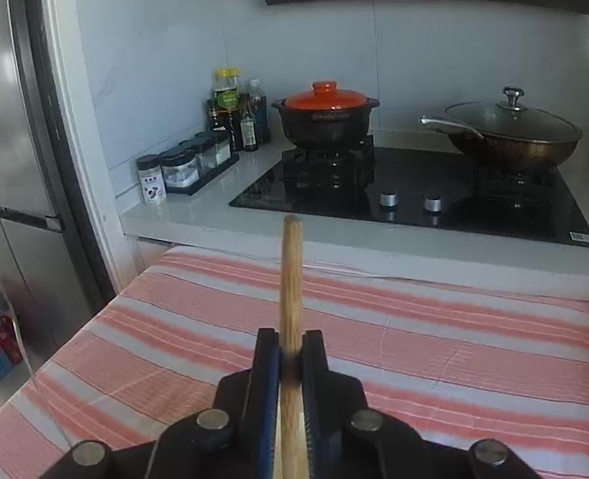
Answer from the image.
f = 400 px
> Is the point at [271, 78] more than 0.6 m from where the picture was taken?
yep
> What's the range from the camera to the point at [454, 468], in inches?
2.8 in
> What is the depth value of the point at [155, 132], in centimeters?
94.8 cm
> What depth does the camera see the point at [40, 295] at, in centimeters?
117.0 cm
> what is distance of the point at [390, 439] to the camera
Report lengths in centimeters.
7.5 cm
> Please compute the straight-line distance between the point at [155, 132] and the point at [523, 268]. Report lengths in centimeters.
86.7 cm
